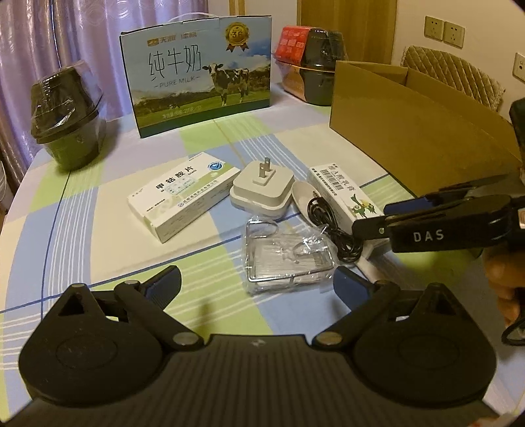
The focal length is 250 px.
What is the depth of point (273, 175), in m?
0.27
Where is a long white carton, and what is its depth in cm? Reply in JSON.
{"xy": [172, 200], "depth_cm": 25.0}
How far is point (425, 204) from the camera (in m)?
0.20
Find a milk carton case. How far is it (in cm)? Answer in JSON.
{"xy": [197, 70], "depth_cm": 37.7}
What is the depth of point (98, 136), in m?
0.37
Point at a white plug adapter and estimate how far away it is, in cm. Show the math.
Pixel: (261, 189)
Opposite edges: (237, 175), (291, 197)
Size in pixels = √((291 - 237)² + (197 - 175)²) = 58 px
Physical size ≈ 6.4 cm
Distance = focal length · physical size / size in pixels = 250 · 6.4 / 58 = 27.6 cm
